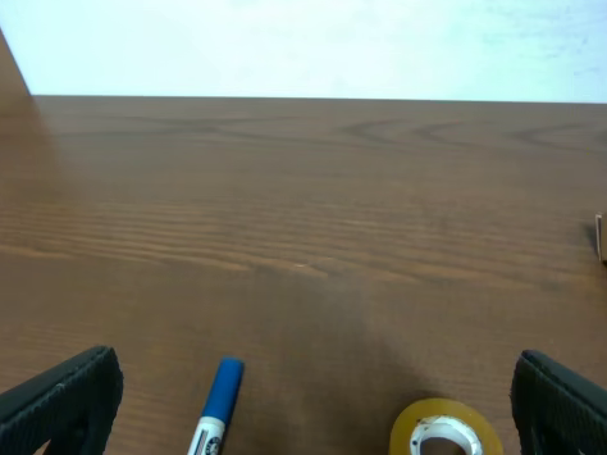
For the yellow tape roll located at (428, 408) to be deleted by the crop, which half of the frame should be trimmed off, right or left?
right

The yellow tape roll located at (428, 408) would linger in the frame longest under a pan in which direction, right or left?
right

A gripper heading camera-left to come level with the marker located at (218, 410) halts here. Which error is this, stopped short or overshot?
stopped short

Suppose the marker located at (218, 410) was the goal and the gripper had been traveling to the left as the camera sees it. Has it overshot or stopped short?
stopped short

